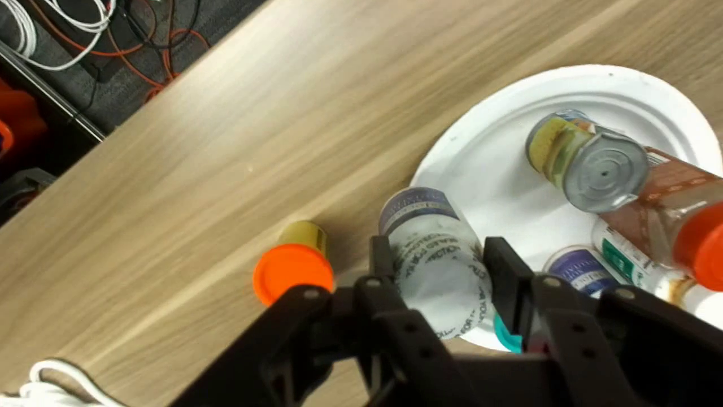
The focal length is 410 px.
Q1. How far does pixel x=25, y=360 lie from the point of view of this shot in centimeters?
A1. 36.5

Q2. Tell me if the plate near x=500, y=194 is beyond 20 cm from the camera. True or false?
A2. true

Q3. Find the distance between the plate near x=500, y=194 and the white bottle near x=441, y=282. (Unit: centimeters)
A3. 15.7

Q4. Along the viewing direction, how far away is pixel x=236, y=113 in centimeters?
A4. 27.6

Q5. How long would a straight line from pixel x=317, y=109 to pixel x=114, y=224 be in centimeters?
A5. 17.8

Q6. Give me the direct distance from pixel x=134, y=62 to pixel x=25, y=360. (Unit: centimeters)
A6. 115.6

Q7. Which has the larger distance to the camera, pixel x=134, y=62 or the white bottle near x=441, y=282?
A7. pixel x=134, y=62

